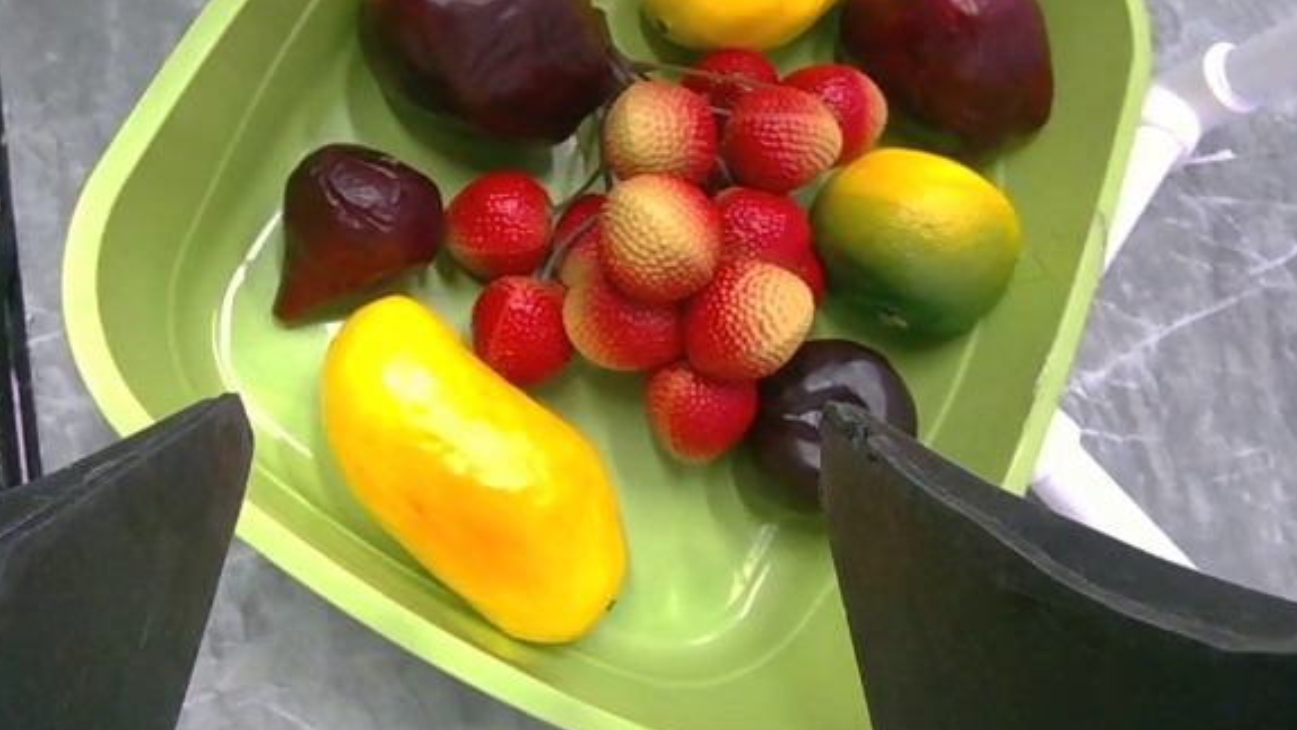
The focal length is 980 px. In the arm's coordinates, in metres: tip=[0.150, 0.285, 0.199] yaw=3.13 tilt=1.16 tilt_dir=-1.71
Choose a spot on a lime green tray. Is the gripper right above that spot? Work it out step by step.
Lime green tray: at (708, 683)
Where the gripper would land: (403, 496)
Error right in the picture ≈ 0.109 m
Error up in the picture ≈ -0.057 m
Picture right, in the arm's axes = (cos(yaw), sin(yaw)) = (cos(3.13), sin(3.13)) = (-1.000, 0.012)
Picture up, in the arm's axes = (-sin(yaw), cos(yaw)) = (-0.012, -1.000)
Move = error right × picture right + error up × picture up = 0.109 × (-1.000, 0.012) + (-0.057) × (-0.012, -1.000) = (-0.108, 0.058) m
Goal = tip + move = (0.150, 0.285) + (-0.108, 0.058) = (0.042, 0.343) m
Distance to move = √((-0.108)² + 0.058²) = 0.123 m
Lined up (within 0.02 m)? 0.123 ≥ 0.02, so no
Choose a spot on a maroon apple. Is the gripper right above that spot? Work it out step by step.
Maroon apple: at (941, 21)
Where the gripper would land: (403, 496)
Error right in the picture ≈ 0.188 m
Error up in the picture ≈ 0.175 m
Picture right, in the arm's axes = (cos(yaw), sin(yaw)) = (cos(3.13), sin(3.13)) = (-1.000, 0.012)
Picture up, in the arm's axes = (-sin(yaw), cos(yaw)) = (-0.012, -1.000)
Move = error right × picture right + error up × picture up = 0.188 × (-1.000, 0.012) + 0.175 × (-0.012, -1.000) = (-0.190, -0.173) m
Goal = tip + move = (0.150, 0.285) + (-0.190, -0.173) = (-0.040, 0.112) m
Distance to move = √((-0.190)² + (-0.173)²) = 0.257 m
Lined up (within 0.02 m)? 0.257 ≥ 0.02, so no
